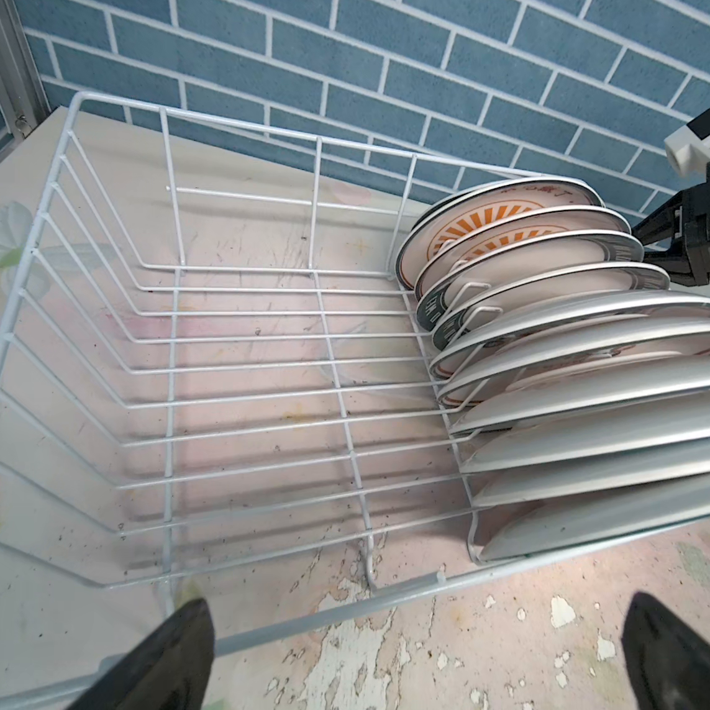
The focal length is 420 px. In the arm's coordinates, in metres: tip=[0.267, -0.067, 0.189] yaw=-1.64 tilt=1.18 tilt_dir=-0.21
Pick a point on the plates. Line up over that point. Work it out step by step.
Plates: pixel (641, 441)
Spot straight below the gripper: (306, 692)
Error right in the image ≈ 0.108 m
Error up in the image ≈ 0.070 m
Image right, in the arm's axes = (cos(yaw), sin(yaw)) = (cos(-1.64), sin(-1.64)) = (-0.069, -0.998)
Image up, in the arm's axes = (-sin(yaw), cos(yaw)) = (0.998, -0.069)
Move = error right × image right + error up × image up = 0.108 × (-0.069, -0.998) + 0.070 × (0.998, -0.069) = (0.062, -0.113) m
New position = tip + move = (0.267, -0.067) + (0.062, -0.113) = (0.329, -0.180) m
Length of the move = √(0.062² + (-0.113)²) = 0.129 m
Lined up to begin with (within 0.02 m)? 0.129 ≥ 0.02, so no
